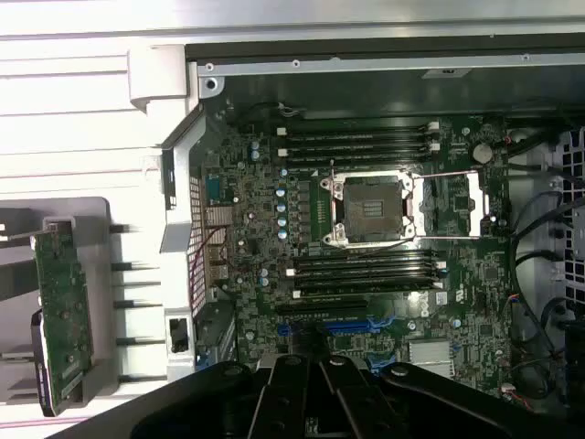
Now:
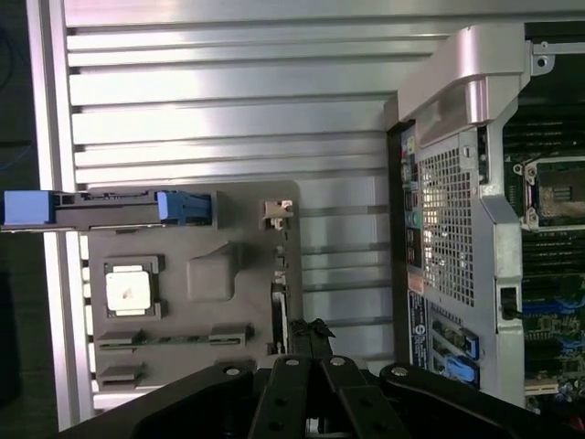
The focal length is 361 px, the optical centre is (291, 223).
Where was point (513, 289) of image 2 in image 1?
[183, 320]
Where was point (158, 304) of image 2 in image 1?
out of view
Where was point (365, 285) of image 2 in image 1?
hidden
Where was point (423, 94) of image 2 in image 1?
hidden
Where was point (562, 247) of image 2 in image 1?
[374, 264]
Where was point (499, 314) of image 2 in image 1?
[169, 346]
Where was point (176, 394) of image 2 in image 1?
on the gripper
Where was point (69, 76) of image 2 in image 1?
out of view
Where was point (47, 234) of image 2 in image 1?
out of view
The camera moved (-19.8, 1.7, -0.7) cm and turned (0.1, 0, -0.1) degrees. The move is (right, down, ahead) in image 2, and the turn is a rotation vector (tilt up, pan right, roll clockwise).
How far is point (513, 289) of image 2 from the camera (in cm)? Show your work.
In image 1: (183, 320)
Lens distortion: small
Without the rotation = (183, 320) rotated by (-0.1, 0, 0.1) degrees = (183, 320)
Shift in x = 183 - 513 = -330 px
Pixels from centre = 183 - 291 = -108 px
Depth = (focal length × move right - pixels from centre × move ahead) / shift = (361 × (-19.8) - (-108) × (-0.7)) / (-330) = (-7147.8 - 75.6) / (-330) = -7223.4 / (-330) = 21.9 cm
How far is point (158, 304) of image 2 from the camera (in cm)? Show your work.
In image 1: out of view, so can't triangulate
Depth ≈ 35.8 cm
